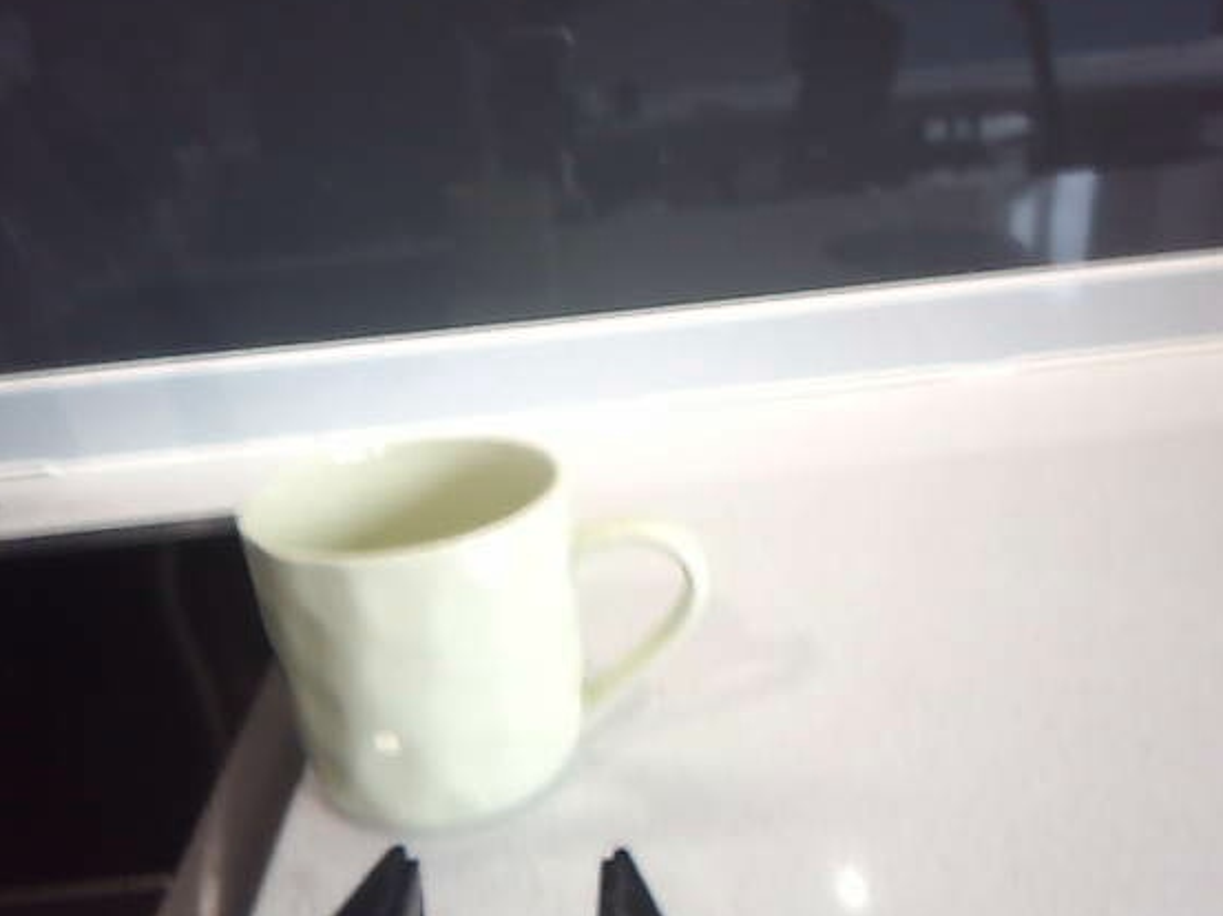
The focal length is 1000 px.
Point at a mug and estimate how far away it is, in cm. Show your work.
Pixel: (432, 629)
Endpoints: (286, 674), (698, 556)
Span in pixels = √((698 - 286)² + (674 - 556)²) = 429 px
Actual span ≈ 11.9 cm
Distance from the camera = focal length × actual span / span in pixels = 1000 × 11.9 / 429 = 27.7 cm
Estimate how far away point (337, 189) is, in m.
0.574
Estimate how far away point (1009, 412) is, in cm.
54.6
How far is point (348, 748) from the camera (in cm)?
27.9
